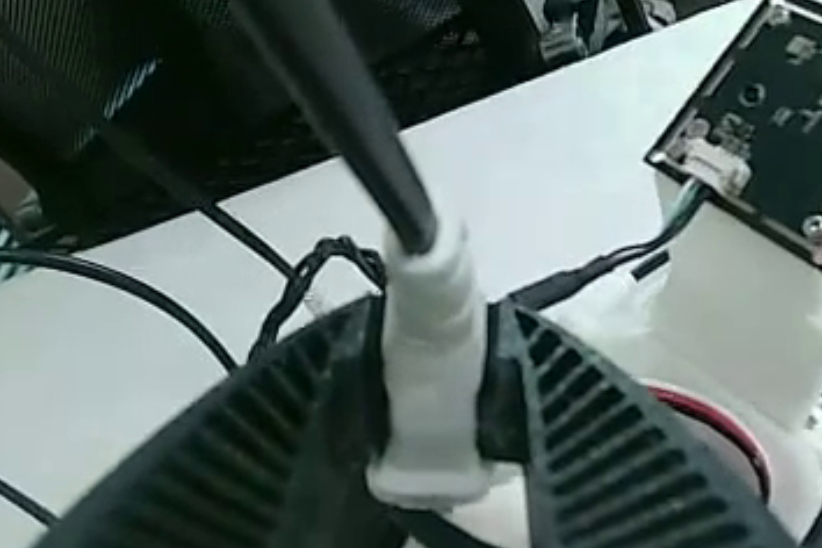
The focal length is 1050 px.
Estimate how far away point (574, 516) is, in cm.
9.3
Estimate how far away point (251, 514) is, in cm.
9.3
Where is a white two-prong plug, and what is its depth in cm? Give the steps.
Pixel: (433, 316)
Edge pixels: (381, 356), (486, 356)
Apparent span = 486 - 381 = 105 px
Actual span: about 1.2 cm
Distance = focal length * actual span / apparent span = 1050 * 1.2 / 105 = 12.0 cm
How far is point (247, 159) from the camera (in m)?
0.747
